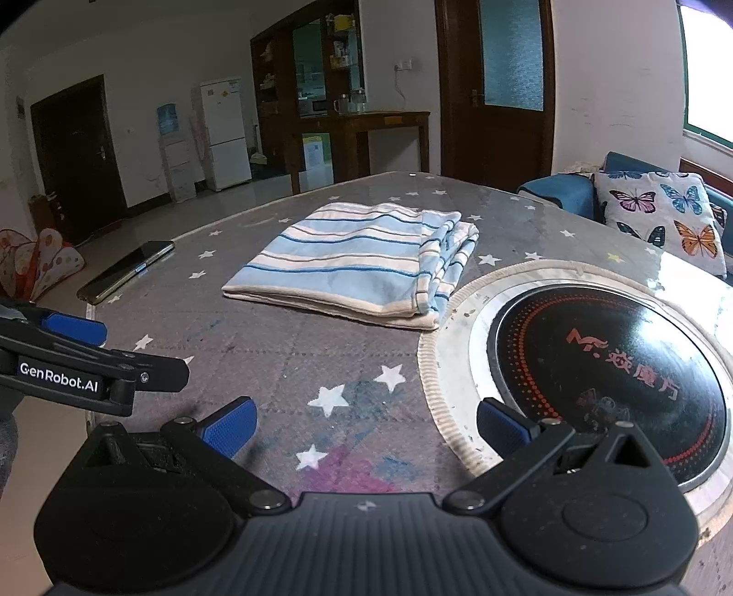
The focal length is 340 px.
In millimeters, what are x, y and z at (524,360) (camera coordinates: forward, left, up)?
(227, -115, -31)

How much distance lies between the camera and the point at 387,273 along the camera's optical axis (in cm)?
27.3

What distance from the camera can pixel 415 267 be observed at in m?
0.279

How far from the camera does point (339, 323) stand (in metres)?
0.269

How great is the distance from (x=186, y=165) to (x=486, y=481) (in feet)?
16.637

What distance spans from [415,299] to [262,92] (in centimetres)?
529.0

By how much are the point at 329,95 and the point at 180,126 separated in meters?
2.285

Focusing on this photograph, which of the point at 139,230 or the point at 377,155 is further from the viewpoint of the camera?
the point at 139,230

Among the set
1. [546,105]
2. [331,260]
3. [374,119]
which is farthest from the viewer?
[374,119]

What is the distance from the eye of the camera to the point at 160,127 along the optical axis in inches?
135.73

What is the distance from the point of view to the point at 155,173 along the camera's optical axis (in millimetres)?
3720

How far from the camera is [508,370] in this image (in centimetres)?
21.9

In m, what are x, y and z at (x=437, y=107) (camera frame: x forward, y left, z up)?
(2.089, -0.521, 1.524)

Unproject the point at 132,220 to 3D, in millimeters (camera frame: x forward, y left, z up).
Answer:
(3619, 3110, 1293)

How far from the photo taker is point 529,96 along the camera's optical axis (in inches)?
71.17

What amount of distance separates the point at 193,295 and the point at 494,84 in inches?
102.31

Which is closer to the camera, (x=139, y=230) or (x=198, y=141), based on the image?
(x=139, y=230)

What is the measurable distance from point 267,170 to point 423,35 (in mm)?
3206

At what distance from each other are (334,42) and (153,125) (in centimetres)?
267.8

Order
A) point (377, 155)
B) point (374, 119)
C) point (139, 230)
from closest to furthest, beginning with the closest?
1. point (374, 119)
2. point (377, 155)
3. point (139, 230)

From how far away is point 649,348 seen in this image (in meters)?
0.218

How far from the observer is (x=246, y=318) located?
28.5cm
